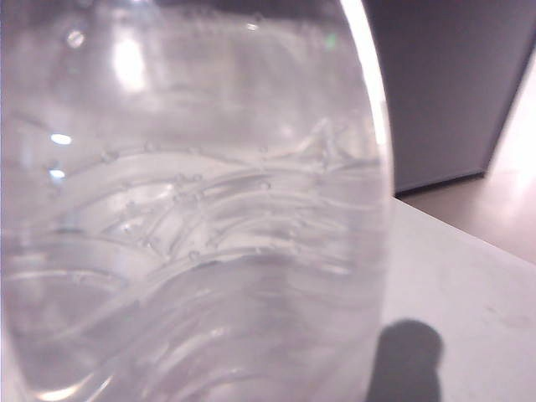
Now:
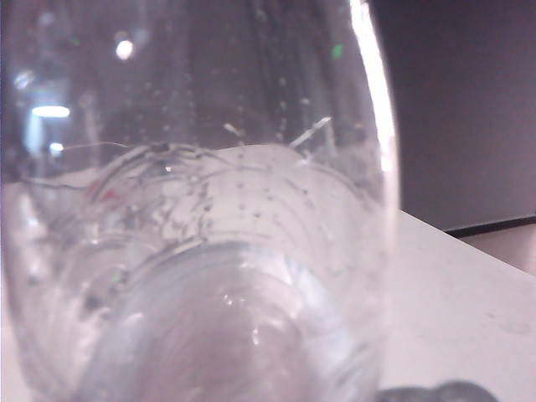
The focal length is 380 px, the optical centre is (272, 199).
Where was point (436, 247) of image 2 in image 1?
[423, 233]
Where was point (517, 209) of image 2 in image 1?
[464, 165]
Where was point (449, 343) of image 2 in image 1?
[455, 347]
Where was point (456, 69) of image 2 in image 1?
[409, 27]
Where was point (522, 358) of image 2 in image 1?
[527, 356]
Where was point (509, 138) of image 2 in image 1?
[459, 97]
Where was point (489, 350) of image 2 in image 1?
[495, 351]
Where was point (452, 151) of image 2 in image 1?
[406, 111]
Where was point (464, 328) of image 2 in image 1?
[466, 328]
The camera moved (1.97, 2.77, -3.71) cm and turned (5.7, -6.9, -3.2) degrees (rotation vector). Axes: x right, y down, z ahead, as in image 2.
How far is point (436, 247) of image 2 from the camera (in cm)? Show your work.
Same point in image 1: (423, 233)
Lens distortion: small
Corrected for the turn = (423, 233) rotated by (-5.7, 6.9, 3.2) degrees = (478, 285)
Parallax in x = 478 − 436 = 42 px
Pixels from centre = 478 − 272 = 206 px
Depth = (focal length × move right − pixels from centre × move ahead) ÷ parallax = (380 × 1.97 − 206 × (-3.71)) ÷ 42 = (748.6 − (-764.26)) ÷ 42 = 1512.86 ÷ 42 = 36.0 cm
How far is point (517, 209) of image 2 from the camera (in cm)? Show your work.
Same point in image 1: (464, 165)
Lens distortion: small
Corrected for the turn = (464, 165) rotated by (-5.7, 6.9, 3.2) degrees = (526, 215)
Parallax in x = 526 − 517 = 9 px, too small to triangulate
Depth by eye ≈ 187.7 cm
